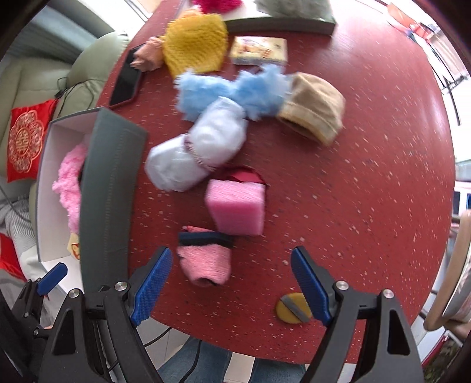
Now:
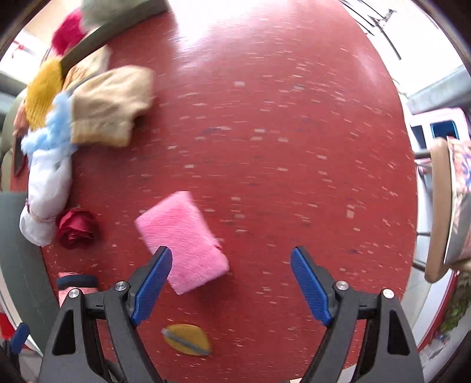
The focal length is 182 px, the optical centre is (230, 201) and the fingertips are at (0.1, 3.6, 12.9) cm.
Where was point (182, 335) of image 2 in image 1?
[296, 301]
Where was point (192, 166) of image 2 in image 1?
[357, 180]
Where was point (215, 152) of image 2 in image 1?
[369, 176]
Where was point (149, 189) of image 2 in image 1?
[324, 183]
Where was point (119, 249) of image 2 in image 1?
[279, 220]
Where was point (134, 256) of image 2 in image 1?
[291, 230]
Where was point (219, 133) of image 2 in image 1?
[373, 166]
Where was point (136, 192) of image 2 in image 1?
[313, 180]
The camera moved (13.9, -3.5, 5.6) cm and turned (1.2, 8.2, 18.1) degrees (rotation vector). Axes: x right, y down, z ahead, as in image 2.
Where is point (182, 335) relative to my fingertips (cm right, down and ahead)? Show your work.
Match in image 1: (296, 301)
Lens distortion: too large to triangulate
Depth ≈ 14.6 cm
Right of the camera ≈ -5.0 cm
Down from the camera ≈ 14.0 cm
Offset = (right, down, depth) - fingertips = (-5.0, 14.0, 14.6) - (0.1, 3.6, 12.9) = (-5.1, 10.4, 1.7) cm
Between the fingers? no
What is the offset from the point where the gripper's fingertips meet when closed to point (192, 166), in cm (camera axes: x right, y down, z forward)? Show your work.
Match in image 1: (357, 180)
Lens distortion: too large to triangulate
Depth ≈ 14.1 cm
Right of the camera ≈ -3.1 cm
Down from the camera ≈ -2.8 cm
Offset = (right, down, depth) - fingertips = (-3.1, -2.8, 14.1) - (0.1, 3.6, 12.9) = (-3.2, -6.4, 1.2) cm
Between the fingers? no
